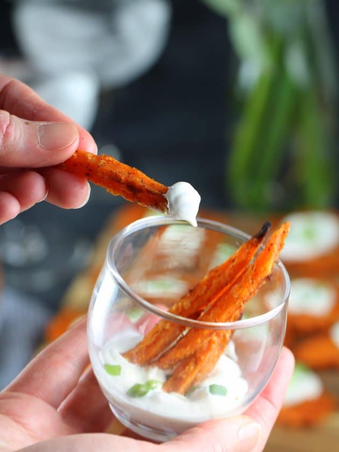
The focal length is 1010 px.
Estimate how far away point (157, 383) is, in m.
0.366
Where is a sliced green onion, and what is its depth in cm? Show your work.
Position in the image: (143, 388)
Edge pixels: (127, 394), (161, 382)
Span in pixels = √((161 - 127)² + (394 - 382)²) = 36 px
Physical span ≈ 1.3 cm
Depth = focal length · physical span / span in pixels = 1010 · 1.3 / 36 = 36.5 cm
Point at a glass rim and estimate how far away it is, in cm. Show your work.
Position in the image: (175, 317)
Edge pixels: (109, 244), (282, 309)
Span in pixels = √((282 - 109)² + (309 - 244)²) = 185 px
Physical span ≈ 6.7 cm
Depth = focal length · physical span / span in pixels = 1010 · 6.7 / 185 = 36.6 cm
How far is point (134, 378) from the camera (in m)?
0.367
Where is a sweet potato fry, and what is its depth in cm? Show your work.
Position in the image: (197, 300)
Edge pixels: (131, 361), (270, 227)
Span in pixels = √((270 - 131)² + (361 - 227)²) = 193 px
Physical span ≈ 7.1 cm
Depth = focal length · physical span / span in pixels = 1010 · 7.1 / 193 = 37.2 cm
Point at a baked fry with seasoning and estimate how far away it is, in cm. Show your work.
Position in the image: (209, 308)
Edge pixels: (163, 388), (286, 222)
Span in pixels = √((286 - 163)² + (388 - 222)²) = 207 px
Physical span ≈ 7.5 cm
Depth = focal length · physical span / span in pixels = 1010 · 7.5 / 207 = 36.6 cm
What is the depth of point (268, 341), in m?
0.375
